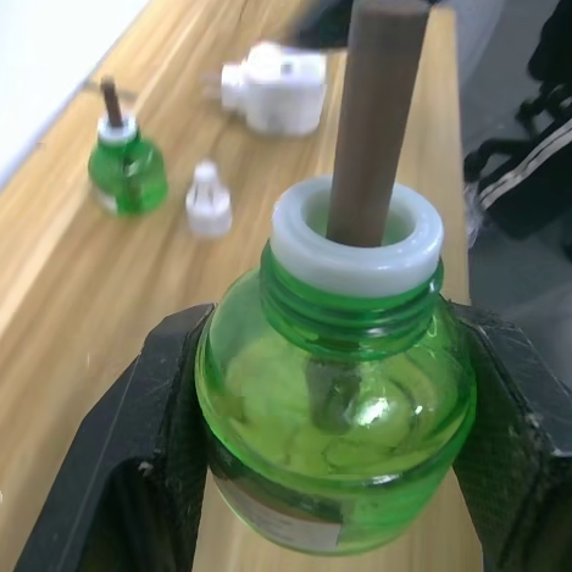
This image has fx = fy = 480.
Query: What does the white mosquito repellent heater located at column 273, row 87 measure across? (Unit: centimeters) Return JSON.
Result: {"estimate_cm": 7.3}
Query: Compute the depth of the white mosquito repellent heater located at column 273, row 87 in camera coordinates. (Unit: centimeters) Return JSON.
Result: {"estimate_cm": 32.3}
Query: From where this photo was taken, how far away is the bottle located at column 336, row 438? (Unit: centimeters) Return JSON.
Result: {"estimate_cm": 6.5}
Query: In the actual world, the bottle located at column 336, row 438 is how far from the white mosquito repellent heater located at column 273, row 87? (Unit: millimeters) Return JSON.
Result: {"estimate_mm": 298}
